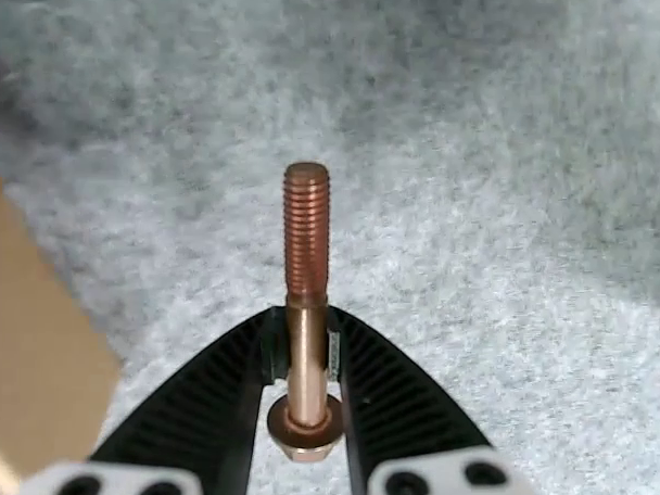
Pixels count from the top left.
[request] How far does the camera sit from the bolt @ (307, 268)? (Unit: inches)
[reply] 4.4 in
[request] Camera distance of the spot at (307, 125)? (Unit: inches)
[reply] 6.4 in
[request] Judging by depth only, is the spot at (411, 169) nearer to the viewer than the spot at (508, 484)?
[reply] No
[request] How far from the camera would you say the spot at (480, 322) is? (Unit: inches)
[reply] 7.9 in
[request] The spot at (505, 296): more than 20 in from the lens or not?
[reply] No
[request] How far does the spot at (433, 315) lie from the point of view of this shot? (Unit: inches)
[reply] 7.7 in
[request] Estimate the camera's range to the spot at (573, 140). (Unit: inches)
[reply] 6.7 in
